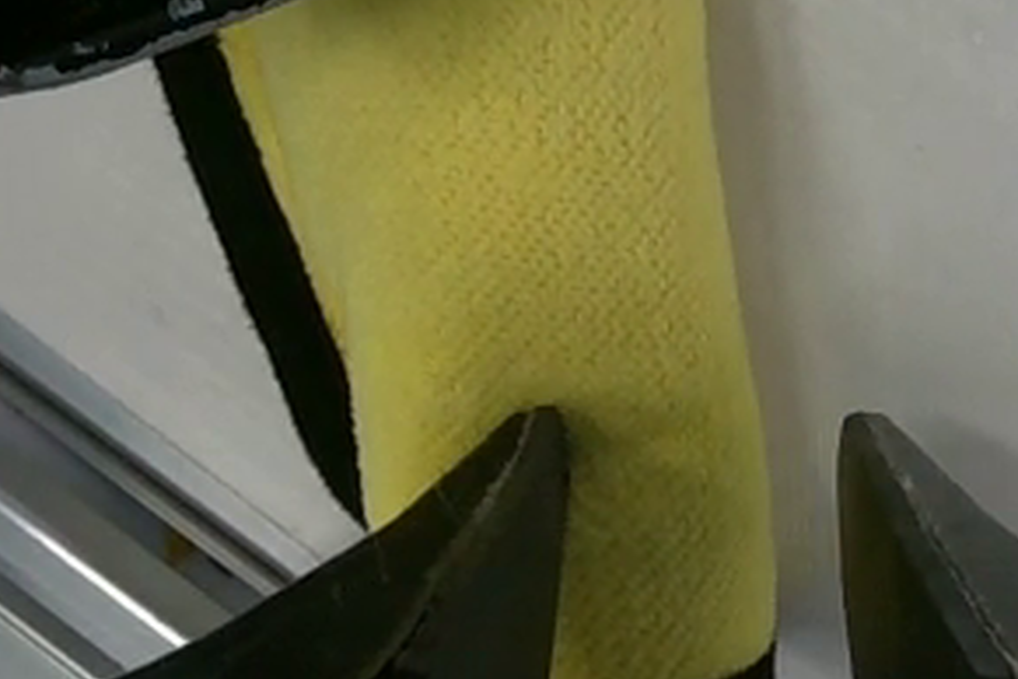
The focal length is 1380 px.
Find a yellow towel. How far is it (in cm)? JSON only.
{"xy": [484, 110], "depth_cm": 13.9}
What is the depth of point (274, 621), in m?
0.088
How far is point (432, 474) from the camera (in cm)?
14.7
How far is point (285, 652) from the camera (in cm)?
8.3
